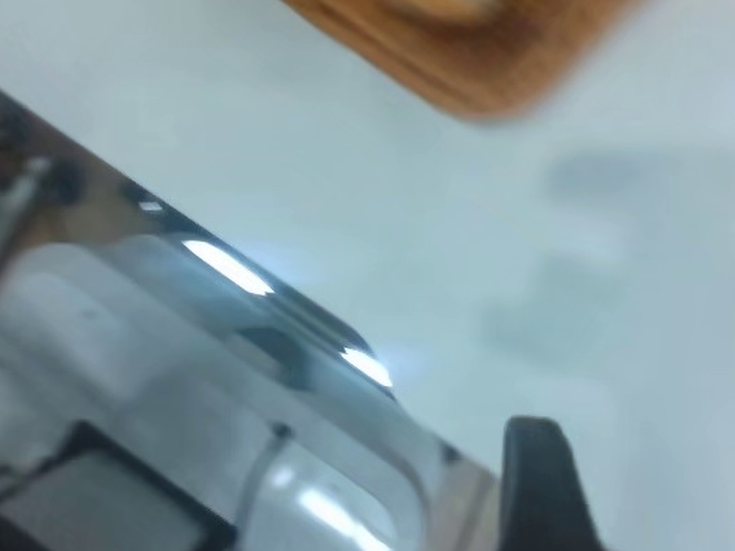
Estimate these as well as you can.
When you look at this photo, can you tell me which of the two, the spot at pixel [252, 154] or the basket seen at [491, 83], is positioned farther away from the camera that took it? The spot at pixel [252, 154]
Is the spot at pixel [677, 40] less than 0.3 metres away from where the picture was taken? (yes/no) No
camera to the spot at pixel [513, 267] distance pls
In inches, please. 17.2 inches
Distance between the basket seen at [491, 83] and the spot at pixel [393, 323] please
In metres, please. 0.142 metres
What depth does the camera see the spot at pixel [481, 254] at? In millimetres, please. 438 millimetres
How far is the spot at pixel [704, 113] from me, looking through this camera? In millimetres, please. 410 millimetres
